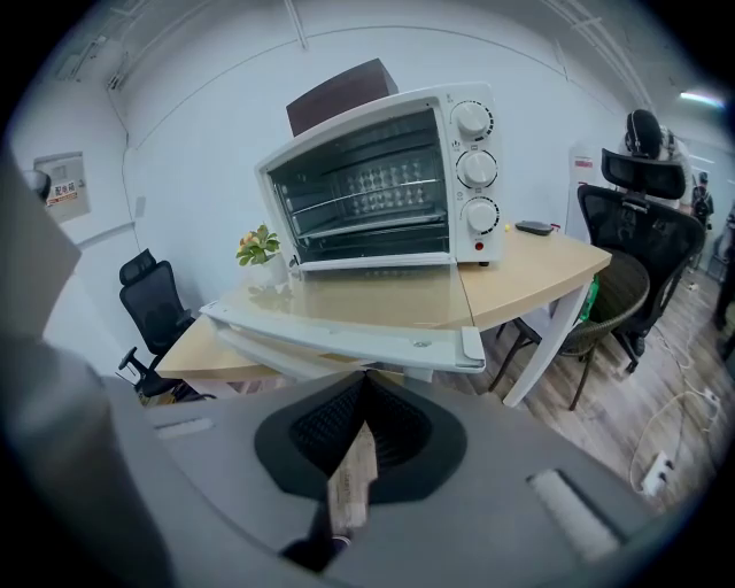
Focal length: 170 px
**Depth to point (466, 224), please.**
21.4 centimetres

**From where this photo was taken, how far away is point (478, 168)?**
16.3 centimetres

**Point (501, 218) — depth?**
19.3 centimetres

**Can you estimate how far point (466, 224) is from point (501, 218)?**
4.9 centimetres

**How far from the camera would you say point (279, 208) is?**
32.3 centimetres

**the depth at point (476, 295)?**
21.0 centimetres

**Straight-line distance, point (296, 185) to point (279, 208)?**
8.0 centimetres

**Given 210 centimetres, is point (253, 188) nearer the camera than that?**
Yes

